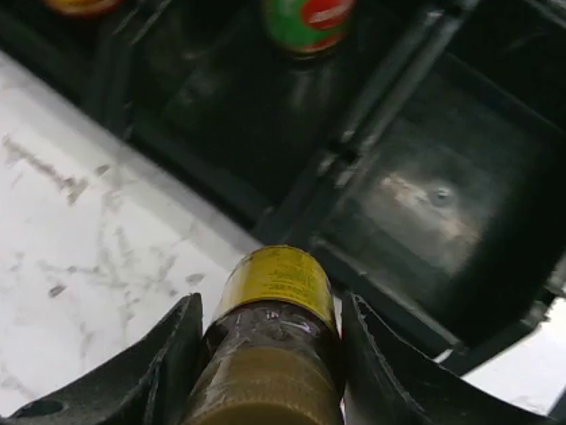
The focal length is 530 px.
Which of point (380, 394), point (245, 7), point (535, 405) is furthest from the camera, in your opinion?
point (245, 7)

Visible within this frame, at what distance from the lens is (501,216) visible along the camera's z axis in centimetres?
32.4

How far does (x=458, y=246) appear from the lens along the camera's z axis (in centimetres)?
32.1

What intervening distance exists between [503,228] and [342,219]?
0.322ft

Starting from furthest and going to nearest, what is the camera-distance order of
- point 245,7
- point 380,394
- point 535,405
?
point 245,7 > point 535,405 > point 380,394

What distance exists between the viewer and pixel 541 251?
270mm

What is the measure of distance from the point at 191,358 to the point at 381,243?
22.6cm

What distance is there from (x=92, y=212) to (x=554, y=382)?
299mm

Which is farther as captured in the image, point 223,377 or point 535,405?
point 535,405

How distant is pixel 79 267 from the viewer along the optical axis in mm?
322

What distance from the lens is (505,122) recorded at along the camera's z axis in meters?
0.333

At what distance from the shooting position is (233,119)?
0.334 m

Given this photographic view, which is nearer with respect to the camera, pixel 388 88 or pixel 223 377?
pixel 223 377

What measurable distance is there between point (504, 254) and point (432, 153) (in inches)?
2.93

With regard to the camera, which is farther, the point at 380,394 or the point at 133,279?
the point at 133,279

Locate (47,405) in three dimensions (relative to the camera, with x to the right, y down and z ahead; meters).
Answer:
(-0.033, 0.027, 0.073)

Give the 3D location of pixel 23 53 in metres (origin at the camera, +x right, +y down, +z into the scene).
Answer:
(-0.150, -0.092, 0.308)

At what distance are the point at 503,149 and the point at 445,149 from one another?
3.6cm

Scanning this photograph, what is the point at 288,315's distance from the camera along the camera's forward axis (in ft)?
0.388

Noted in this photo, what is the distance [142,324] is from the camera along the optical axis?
0.317 m

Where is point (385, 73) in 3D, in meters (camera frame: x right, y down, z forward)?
(0.049, -0.066, 0.257)

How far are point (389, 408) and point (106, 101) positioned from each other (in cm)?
25.5

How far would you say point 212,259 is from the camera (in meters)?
0.323
